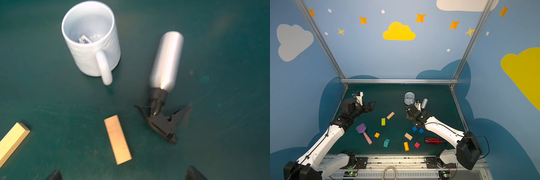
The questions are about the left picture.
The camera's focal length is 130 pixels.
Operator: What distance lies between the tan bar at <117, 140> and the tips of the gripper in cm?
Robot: The gap is 13.2 cm.
